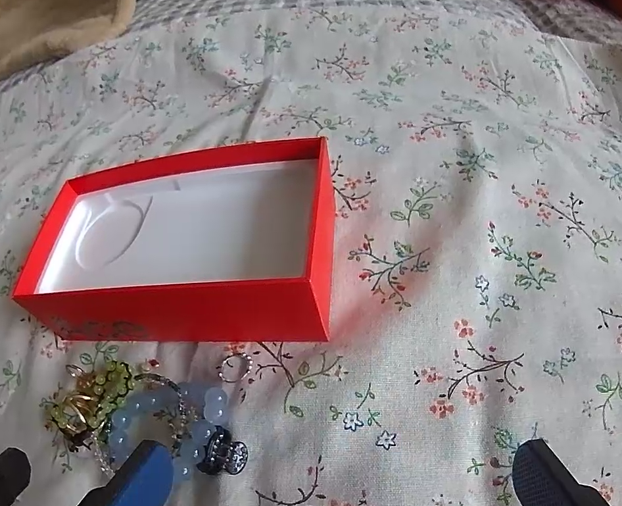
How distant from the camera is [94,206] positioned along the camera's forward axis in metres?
0.246

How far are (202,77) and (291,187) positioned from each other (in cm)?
27.9

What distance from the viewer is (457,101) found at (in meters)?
0.355

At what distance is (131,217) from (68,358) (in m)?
0.099

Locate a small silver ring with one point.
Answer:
[236, 369]

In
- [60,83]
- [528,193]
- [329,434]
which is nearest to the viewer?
[329,434]

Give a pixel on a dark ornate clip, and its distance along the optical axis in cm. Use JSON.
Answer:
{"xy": [226, 455], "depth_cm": 16.4}

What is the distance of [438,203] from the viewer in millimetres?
253

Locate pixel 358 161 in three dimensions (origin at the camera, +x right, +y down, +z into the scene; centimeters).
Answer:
(3.3, -6.6, 28.2)

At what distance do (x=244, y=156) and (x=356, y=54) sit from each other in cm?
24.8

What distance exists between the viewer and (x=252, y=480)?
16.4 centimetres

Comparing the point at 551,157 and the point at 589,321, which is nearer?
the point at 589,321

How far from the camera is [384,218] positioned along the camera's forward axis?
25.0 centimetres

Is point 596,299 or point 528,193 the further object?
point 528,193

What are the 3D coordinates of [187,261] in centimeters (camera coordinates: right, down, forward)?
(-6.4, 0.3, 20.3)

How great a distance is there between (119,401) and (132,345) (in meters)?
0.039

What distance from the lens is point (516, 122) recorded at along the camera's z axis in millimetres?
311

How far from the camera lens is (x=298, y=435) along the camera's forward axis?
17.4cm

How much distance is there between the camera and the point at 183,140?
1.109ft
